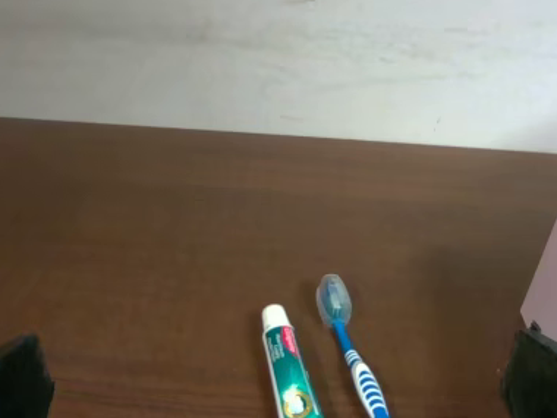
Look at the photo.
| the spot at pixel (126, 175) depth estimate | 52.2 cm. |
